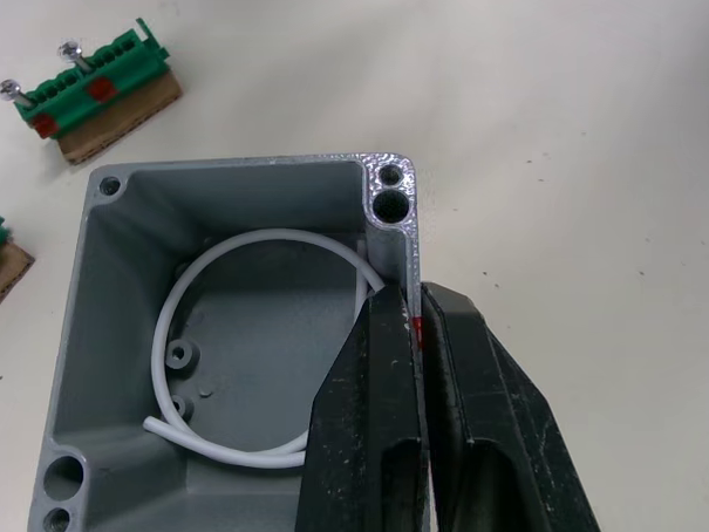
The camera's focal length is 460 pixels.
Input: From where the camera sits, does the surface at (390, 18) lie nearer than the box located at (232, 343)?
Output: no
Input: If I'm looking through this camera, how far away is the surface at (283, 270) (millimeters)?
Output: Close to 124 mm.
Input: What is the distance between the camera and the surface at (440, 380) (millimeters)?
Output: 69 mm.
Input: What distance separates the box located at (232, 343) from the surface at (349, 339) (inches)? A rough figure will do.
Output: Estimated: 2 in.
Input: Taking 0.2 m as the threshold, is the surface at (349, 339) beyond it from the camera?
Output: no
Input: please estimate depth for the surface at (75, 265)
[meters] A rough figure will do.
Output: 0.10 m.
